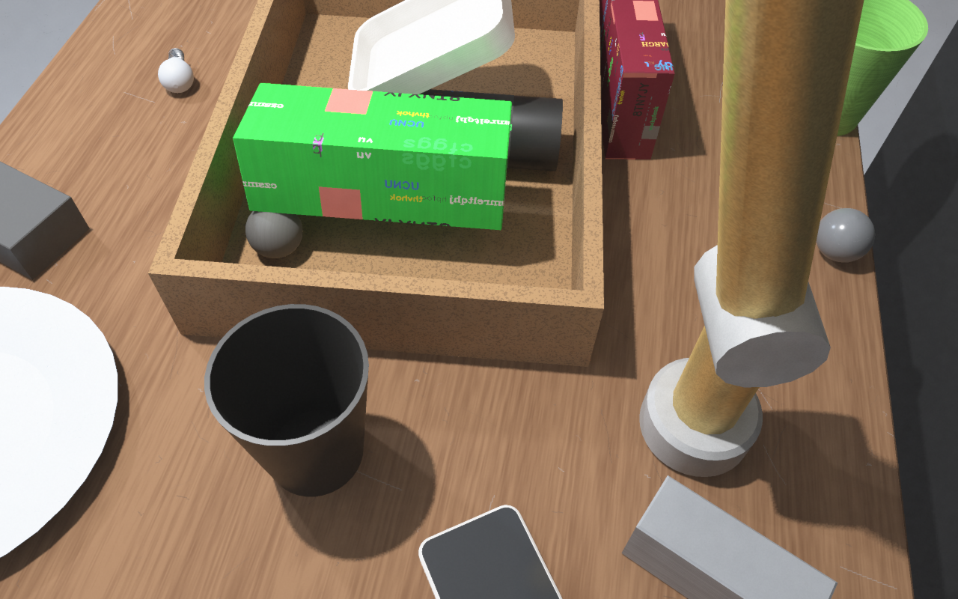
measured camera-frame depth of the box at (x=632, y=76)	61.7 centimeters
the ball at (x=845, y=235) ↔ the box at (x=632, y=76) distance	20.4 centimeters
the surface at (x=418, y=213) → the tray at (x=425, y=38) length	17.4 centimeters
